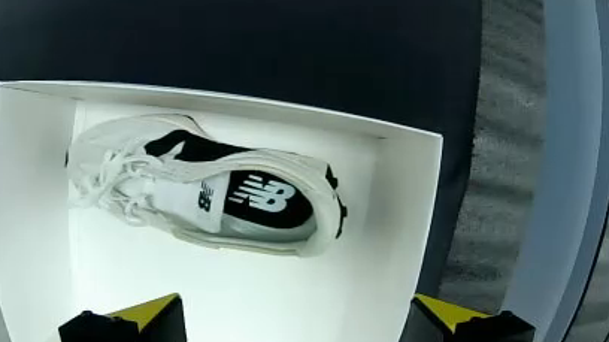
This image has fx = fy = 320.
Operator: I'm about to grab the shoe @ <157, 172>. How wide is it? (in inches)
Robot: Around 3.4 in across.
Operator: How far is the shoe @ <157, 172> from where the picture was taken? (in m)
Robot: Approximately 0.243 m.
